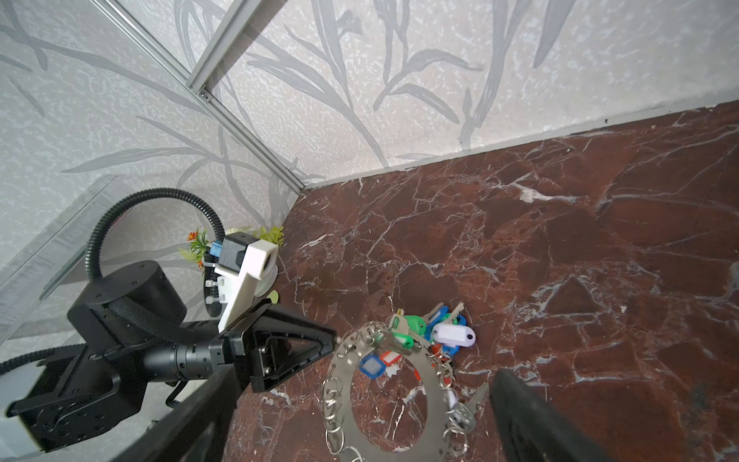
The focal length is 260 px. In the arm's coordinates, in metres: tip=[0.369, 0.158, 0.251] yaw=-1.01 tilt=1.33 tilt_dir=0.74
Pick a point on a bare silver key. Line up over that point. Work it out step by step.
Bare silver key: at (465, 409)
Where the gripper would land: (516, 460)
Gap right in the image ~ -0.031 m
Gap up in the image ~ 0.039 m
Image right, in the arm's axes = (cos(yaw), sin(yaw)) = (cos(-1.01), sin(-1.01)) = (0.532, -0.847)
Image up, in the arm's axes = (-sin(yaw), cos(yaw)) = (0.847, 0.532)
Move = gap right * image right + gap up * image up = -0.031 * (0.532, -0.847) + 0.039 * (0.847, 0.532) = (0.017, 0.047) m
New position = tip + move = (0.369, 0.158) + (0.017, 0.047) = (0.386, 0.205) m
Length of the move = sqrt(0.017**2 + 0.047**2) = 0.050 m
Already lined up (within 0.02 m)? 0.050 >= 0.02, so no
